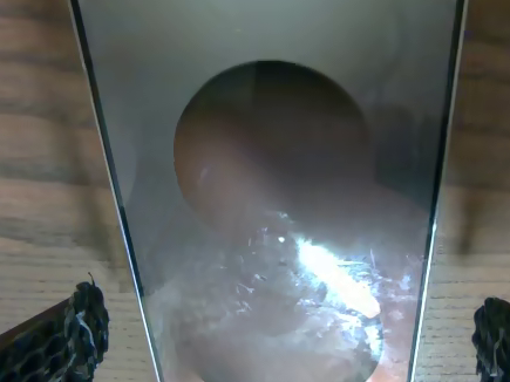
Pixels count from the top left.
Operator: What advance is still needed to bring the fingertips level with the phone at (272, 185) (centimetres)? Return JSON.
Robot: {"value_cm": 1.1}
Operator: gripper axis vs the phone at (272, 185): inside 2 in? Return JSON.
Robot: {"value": true}
